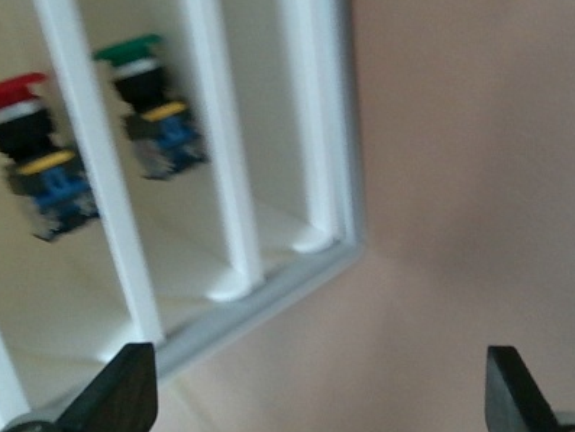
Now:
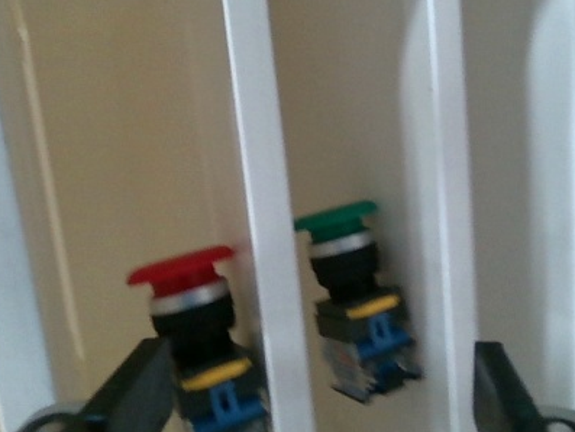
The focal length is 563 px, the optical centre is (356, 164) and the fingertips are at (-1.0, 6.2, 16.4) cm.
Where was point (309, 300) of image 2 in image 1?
[114, 113]
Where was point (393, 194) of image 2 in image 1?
[170, 27]
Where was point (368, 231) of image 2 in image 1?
[154, 57]
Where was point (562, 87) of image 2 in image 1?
out of view
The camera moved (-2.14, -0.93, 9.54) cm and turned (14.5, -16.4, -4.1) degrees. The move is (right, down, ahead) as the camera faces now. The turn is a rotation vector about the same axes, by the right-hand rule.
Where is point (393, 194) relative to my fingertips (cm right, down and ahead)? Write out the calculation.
In image 1: (170, 27)
Lens distortion: small
Corrected for the turn = (170, 27) rotated by (-14.5, 16.4, 4.1) degrees = (345, 170)
Parallax in x = 345 - 393 = -48 px
Pixels from centre = 345 - 356 = -11 px
Depth = (focal length * move right - pixels from centre * move ahead) / parallax = (563 * (-2.14) - (-11) * 9.54) / (-48) = (-1204.82 - (-104.94)) / (-48) = -1099.88 / (-48) = 22.9 cm
Right of the camera = (x - centre x) * depth / focal length = (393 - 356) * 22.9 / 563 = 1.5 cm
Down from the camera = (y - centre y) * depth / focal length = (194 - 164) * 22.9 / 563 = 1.2 cm
From the fingertips = (right, down, depth) - fingertips = (1.5, 1.2, 22.9) - (-1.0, 6.2, 16.4) = (2.5, -5.0, 6.5) cm
Is that point where the fingertips would close? no
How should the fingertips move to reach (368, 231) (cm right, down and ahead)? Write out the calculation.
In image 1: (154, 57)
Lens distortion: small
Corrected for the turn = (154, 57) rotated by (-14.5, 16.4, 4.1) degrees = (328, 196)
Parallax in x = 328 - 368 = -40 px
Pixels from centre = 328 - 356 = -28 px
Depth = (focal length * move right - pixels from centre * move ahead) / parallax = (563 * (-2.14) - (-28) * 9.54) / (-40) = (-1204.82 - (-267.12)) / (-40) = -937.7 / (-40) = 23.4 cm
Right of the camera = (x - centre x) * depth / focal length = (368 - 356) * 23.4 / 563 = 0.5 cm
Down from the camera = (y - centre y) * depth / focal length = (231 - 164) * 23.4 / 563 = 2.8 cm
From the fingertips = (right, down, depth) - fingertips = (0.5, 2.8, 23.4) - (-1.0, 6.2, 16.4) = (1.5, -3.4, 7.0) cm
Is that point where the fingertips would close? no
